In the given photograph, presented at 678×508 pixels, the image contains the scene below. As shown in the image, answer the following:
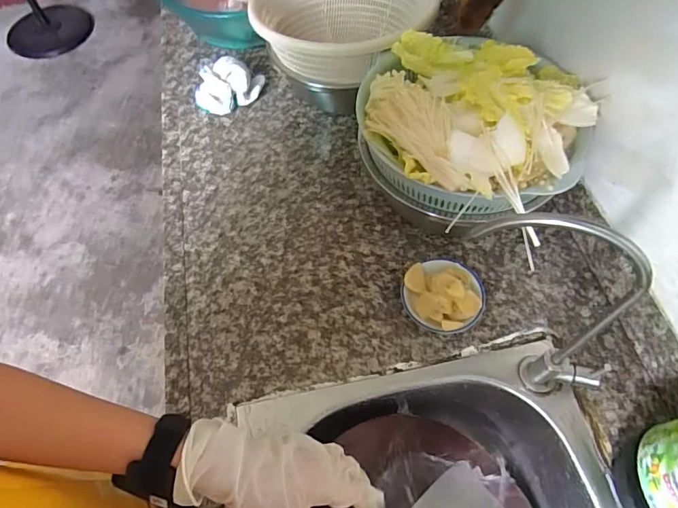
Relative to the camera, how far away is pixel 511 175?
1.492 feet

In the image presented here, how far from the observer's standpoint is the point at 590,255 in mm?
566

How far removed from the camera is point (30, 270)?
148.1 cm

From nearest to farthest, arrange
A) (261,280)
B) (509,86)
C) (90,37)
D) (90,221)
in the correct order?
1. (509,86)
2. (261,280)
3. (90,221)
4. (90,37)

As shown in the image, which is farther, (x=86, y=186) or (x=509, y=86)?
(x=86, y=186)

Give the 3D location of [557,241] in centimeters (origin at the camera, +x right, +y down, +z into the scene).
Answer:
(28.7, -1.7, 59.2)

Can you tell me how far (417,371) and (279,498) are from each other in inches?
8.64

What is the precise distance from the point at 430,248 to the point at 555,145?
0.195 metres

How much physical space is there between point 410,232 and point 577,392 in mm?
271

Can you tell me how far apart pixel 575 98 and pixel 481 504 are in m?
0.444

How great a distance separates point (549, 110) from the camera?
464 millimetres

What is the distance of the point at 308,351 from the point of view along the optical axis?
1.730 feet

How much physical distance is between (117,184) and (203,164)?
1.170 meters

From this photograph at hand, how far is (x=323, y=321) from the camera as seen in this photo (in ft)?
1.788

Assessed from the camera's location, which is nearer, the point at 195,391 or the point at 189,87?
the point at 195,391

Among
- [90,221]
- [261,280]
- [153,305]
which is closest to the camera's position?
[261,280]

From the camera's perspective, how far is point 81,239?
5.076ft

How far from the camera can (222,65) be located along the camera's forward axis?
0.730m

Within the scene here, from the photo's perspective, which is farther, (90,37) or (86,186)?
(90,37)

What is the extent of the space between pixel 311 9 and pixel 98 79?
1654 millimetres

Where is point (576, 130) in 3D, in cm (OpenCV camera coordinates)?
(26.2, -13.7, 49.7)

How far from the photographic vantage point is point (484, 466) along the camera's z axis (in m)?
0.537

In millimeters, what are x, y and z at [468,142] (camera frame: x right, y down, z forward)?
(132, -114, 457)
